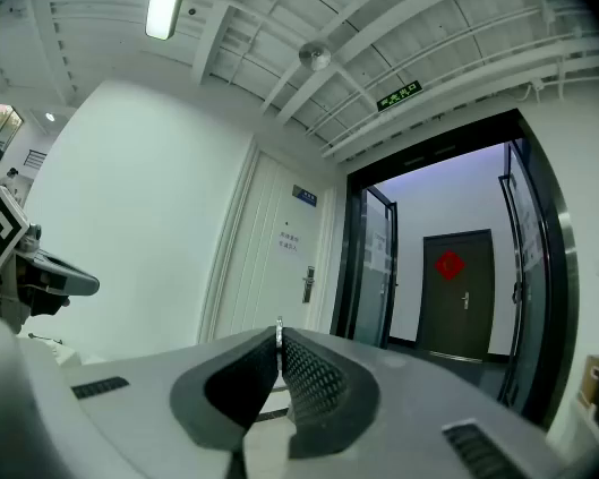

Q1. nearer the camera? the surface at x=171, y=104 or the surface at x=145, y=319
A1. The surface at x=145, y=319

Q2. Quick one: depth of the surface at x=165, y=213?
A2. Around 83.0 cm

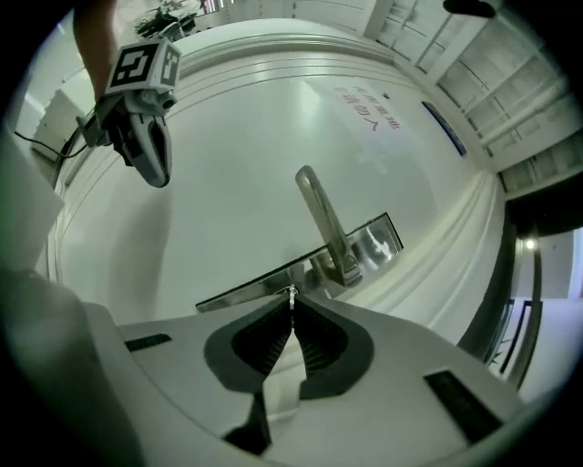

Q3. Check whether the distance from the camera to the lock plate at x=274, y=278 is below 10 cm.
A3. No

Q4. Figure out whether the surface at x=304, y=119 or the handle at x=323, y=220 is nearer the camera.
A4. The handle at x=323, y=220

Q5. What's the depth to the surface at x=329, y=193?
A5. Around 21.2 cm

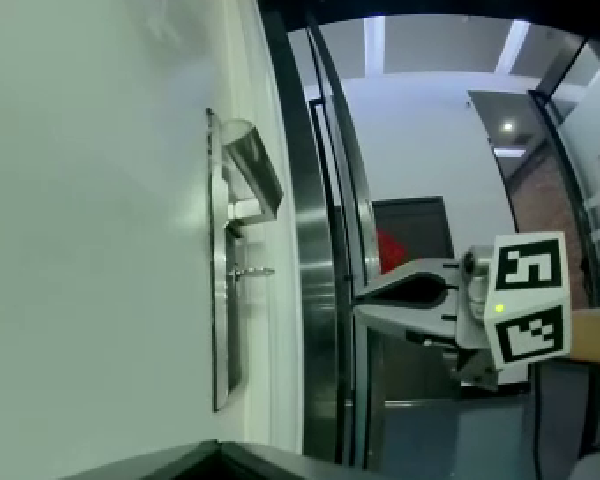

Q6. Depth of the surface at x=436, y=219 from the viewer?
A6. Around 307.2 cm

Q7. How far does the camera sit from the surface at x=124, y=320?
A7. Around 12.1 cm

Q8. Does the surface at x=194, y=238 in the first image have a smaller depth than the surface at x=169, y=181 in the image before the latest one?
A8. No

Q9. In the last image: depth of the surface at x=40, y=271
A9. Around 7.7 cm

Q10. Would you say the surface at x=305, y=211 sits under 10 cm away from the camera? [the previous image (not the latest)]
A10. No

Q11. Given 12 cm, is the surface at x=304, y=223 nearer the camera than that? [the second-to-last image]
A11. No

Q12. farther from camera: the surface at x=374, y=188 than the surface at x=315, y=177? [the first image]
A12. Yes

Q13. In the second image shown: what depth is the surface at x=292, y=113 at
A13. Around 23.5 cm

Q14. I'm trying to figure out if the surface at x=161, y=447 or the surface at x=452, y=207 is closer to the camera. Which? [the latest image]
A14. The surface at x=161, y=447

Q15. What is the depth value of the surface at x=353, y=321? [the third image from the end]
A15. Around 147.7 cm

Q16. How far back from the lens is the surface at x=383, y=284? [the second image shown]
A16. Around 16.9 cm

